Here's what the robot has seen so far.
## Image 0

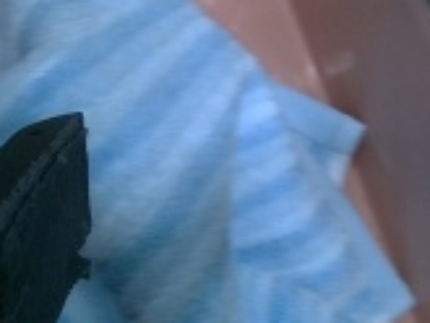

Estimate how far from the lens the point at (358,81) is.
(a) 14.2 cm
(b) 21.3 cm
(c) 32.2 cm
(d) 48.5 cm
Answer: (b)
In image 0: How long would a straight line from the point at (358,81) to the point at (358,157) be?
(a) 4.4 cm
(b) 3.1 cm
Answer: (b)
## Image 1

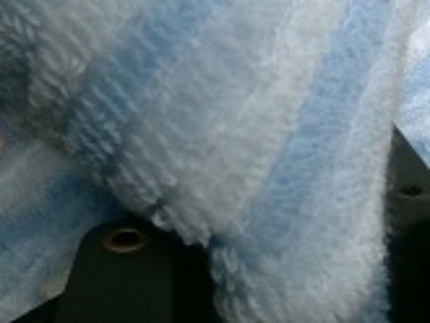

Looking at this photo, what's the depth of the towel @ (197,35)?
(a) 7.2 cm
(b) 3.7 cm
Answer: (a)
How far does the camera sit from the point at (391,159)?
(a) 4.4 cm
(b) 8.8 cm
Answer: (b)
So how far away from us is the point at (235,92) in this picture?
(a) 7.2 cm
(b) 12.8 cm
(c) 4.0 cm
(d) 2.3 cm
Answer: (a)
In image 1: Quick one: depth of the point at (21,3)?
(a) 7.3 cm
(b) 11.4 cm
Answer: (a)
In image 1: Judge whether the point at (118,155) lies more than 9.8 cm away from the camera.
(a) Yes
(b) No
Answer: (b)
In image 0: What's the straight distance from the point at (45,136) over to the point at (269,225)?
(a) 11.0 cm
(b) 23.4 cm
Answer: (a)
